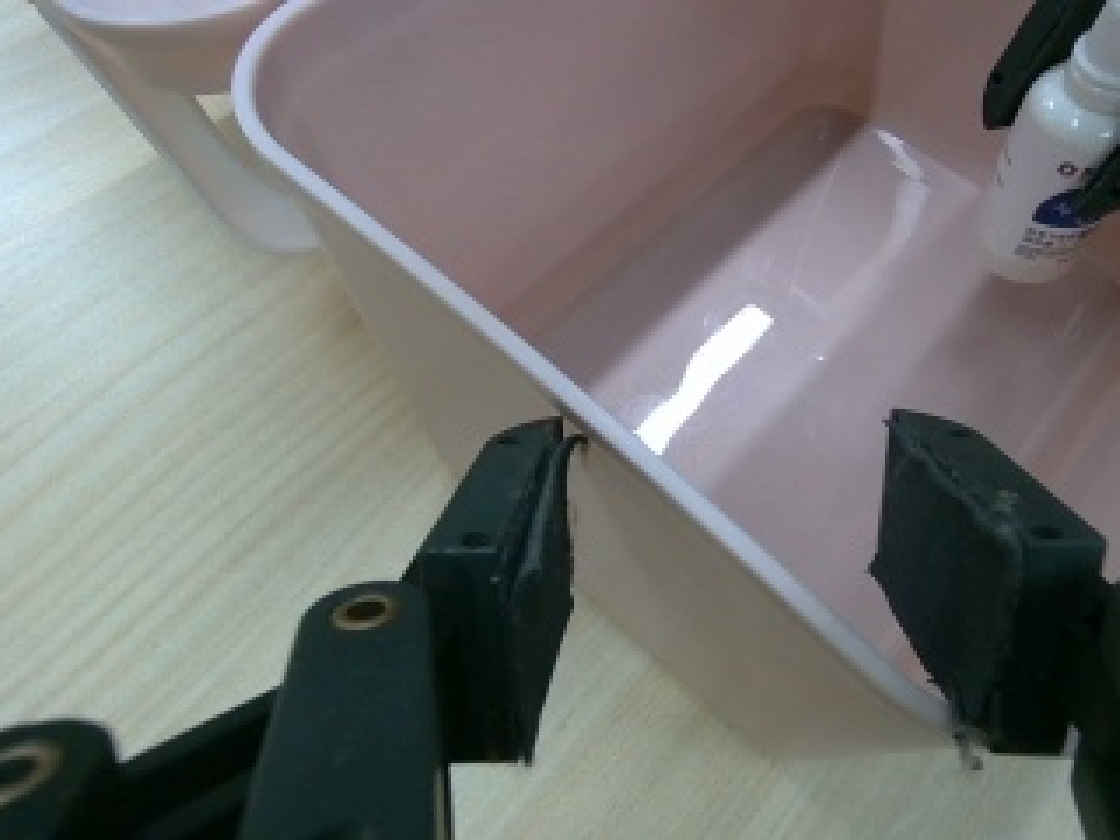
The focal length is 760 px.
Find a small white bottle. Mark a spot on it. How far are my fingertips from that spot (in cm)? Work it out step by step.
Where the fingertips would meet: pixel (733, 471), depth ≈ 11.4 cm
Small white bottle: pixel (1086, 99), depth ≈ 16.9 cm
Ahead = object depth - fingertip depth = 16.9 - 11.4 = 5.5 cm
Right of the fingertips ≈ 8.4 cm
Down from the fingertips ≈ -7.9 cm
Total distance = √(ahead² + right² + down²) = √(5.5² + 8.4² + (-7.9)²) = 12.8 cm
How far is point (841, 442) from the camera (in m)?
0.232
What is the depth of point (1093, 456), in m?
0.221
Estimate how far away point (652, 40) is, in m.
0.220
